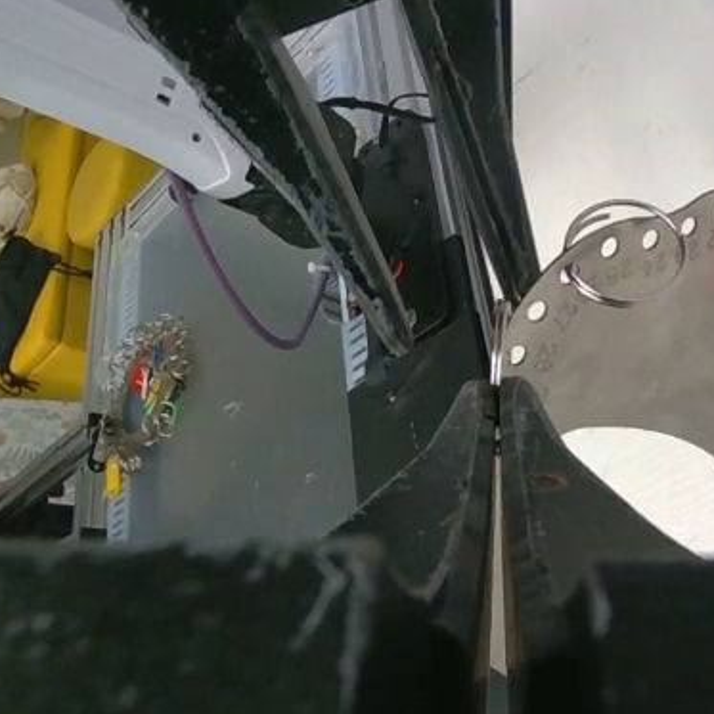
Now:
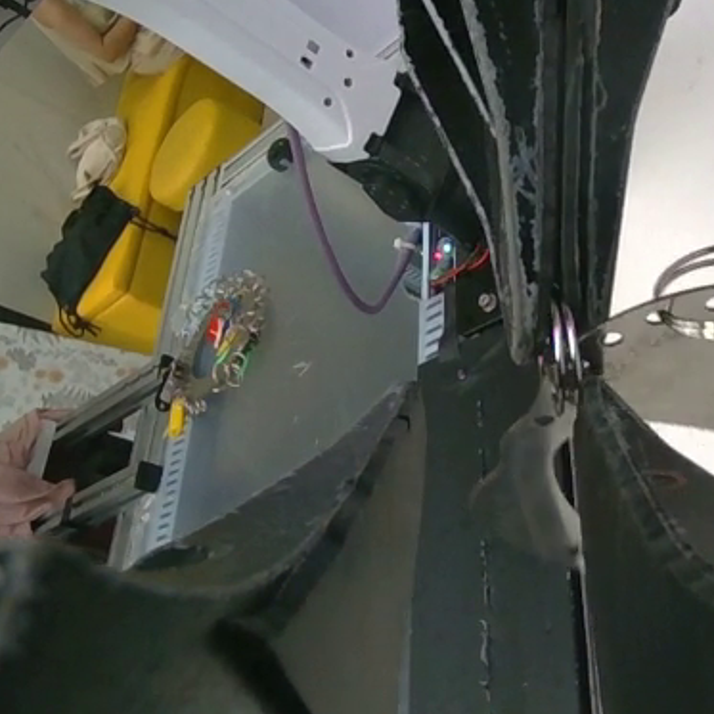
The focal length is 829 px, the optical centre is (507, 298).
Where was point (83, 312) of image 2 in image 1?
[17, 370]
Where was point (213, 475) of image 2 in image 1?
[159, 531]
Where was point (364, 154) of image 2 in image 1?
[248, 185]
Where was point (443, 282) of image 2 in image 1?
[361, 303]
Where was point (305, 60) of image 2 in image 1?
[162, 97]
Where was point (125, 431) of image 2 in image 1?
[65, 496]
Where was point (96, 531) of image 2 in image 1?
hidden
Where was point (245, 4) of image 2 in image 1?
[95, 47]
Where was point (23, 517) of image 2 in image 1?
out of view
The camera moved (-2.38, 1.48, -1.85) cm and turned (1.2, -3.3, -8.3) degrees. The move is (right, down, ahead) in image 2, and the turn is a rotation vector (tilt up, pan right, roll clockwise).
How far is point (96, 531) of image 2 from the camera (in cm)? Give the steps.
Same point in image 1: hidden, so can't triangulate
Depth by eye ≈ 90.1 cm
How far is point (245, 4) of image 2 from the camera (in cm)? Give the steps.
Same point in image 1: (95, 47)
Lens distortion: small
Corrected for the turn = (95, 47) rotated by (-1.2, 3.3, 8.3) degrees = (193, 20)
Disparity in x = 193 − 245 = -52 px
Pixels from centre = 193 − 507 = -314 px
Depth = (focal length × move right − pixels from centre × move ahead) ÷ disparity = (829 × (-2.38) − (-314) × (-1.85)) ÷ (-52) = (-1973.02 − 580.9) ÷ (-52) = -2553.92 ÷ (-52) = 49.1 cm
